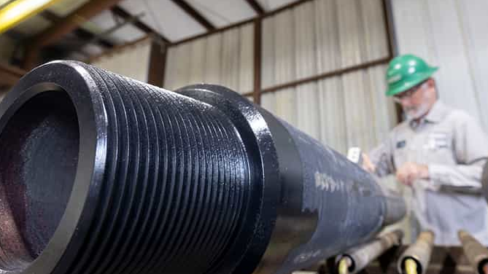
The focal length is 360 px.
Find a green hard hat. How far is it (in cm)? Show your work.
Location: (406, 73)
Endpoints: (386, 82), (427, 63)
Size in pixels = sqrt((427 - 386)^2 + (82 - 63)^2) = 45 px
Real size: about 24.2 cm
Depth = focal length * real size / size in pixels = 360 * 24.2 / 45 = 193.6 cm
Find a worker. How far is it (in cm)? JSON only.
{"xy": [434, 162], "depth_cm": 187.1}
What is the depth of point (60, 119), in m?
0.654
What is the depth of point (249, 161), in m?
0.688
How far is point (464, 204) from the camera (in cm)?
178.2
